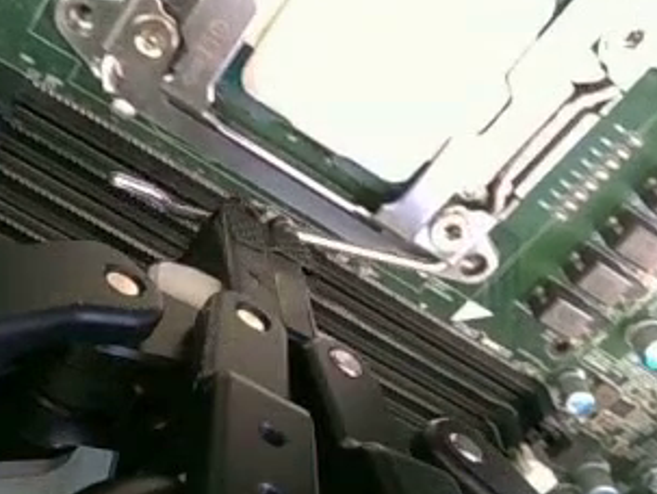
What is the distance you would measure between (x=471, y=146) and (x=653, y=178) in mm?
40

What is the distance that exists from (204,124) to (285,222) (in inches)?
1.10

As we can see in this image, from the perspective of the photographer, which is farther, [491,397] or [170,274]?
[491,397]

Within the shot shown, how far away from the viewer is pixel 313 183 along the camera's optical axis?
0.169m

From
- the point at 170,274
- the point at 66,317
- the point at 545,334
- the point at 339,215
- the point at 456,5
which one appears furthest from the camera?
the point at 545,334

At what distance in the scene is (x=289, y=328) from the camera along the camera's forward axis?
128 mm

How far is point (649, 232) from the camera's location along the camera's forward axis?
0.181 m

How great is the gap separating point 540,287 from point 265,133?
0.229 ft

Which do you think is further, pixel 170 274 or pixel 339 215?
pixel 339 215

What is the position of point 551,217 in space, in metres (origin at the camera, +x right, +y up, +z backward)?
(0.044, 0.006, -0.184)

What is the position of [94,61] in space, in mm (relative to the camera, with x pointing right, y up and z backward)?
(-43, 34, -156)

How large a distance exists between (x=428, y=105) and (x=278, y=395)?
0.244 feet

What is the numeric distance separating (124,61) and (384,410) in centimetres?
8.0

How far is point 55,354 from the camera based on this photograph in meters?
0.099

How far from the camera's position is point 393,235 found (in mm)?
181

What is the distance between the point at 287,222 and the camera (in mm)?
180

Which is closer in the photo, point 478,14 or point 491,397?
point 478,14

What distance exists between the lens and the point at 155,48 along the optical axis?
0.500 feet

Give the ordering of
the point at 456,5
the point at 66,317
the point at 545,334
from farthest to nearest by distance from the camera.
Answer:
1. the point at 545,334
2. the point at 456,5
3. the point at 66,317

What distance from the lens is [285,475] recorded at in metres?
0.086

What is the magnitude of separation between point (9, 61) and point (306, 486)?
108mm

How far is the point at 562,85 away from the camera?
16.3 centimetres

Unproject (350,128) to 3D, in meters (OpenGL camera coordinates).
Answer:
(0.003, 0.021, -0.161)
